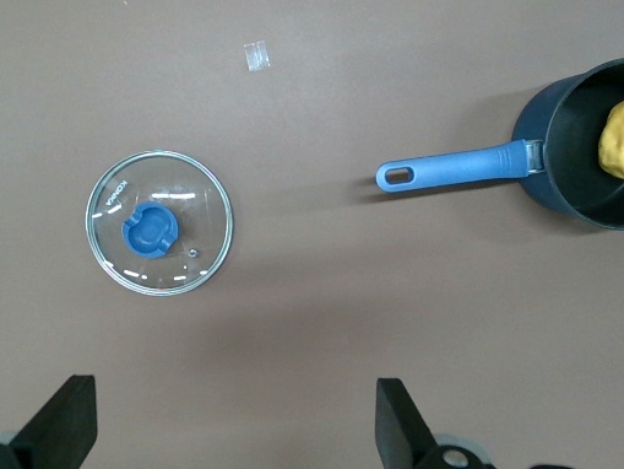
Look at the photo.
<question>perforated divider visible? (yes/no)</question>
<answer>no</answer>
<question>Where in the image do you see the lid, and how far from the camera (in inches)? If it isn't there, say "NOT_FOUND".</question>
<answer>(161, 224), 20.3 inches</answer>
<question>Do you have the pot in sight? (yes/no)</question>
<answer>yes</answer>
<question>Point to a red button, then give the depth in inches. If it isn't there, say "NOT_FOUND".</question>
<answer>NOT_FOUND</answer>
